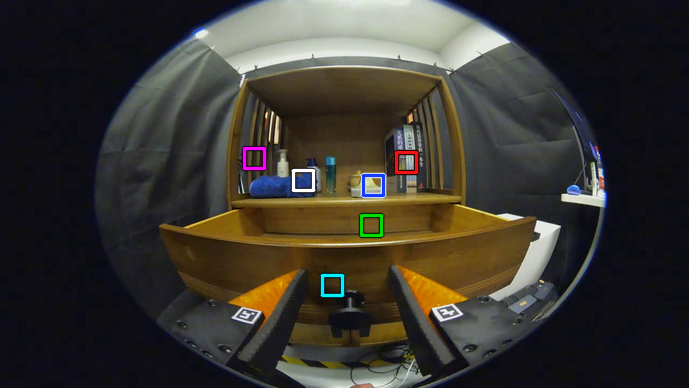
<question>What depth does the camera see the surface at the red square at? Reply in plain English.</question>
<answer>The distance between the camera and the surface at the red square comes out to 53.6 centimeters.</answer>
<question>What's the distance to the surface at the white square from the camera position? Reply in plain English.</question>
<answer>The surface at the white square has a depth from the camera of 44.8 centimeters.</answer>
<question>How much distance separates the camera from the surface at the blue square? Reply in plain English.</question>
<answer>The surface at the blue square appears at a camera distance of 41.0 centimeters.</answer>
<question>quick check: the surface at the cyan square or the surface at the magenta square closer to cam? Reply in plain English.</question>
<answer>Between the surface at the cyan square and the surface at the magenta square, the one that comes first in depth is the surface at the cyan square.</answer>
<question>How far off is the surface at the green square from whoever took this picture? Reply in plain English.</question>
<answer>In this image, the depth of the surface at the green square is roughly 48.6 centimeters.</answer>
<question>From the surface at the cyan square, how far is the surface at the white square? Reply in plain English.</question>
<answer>Going straight from the surface at the cyan square to the surface at the white square covers 34.8 centimeters.</answer>
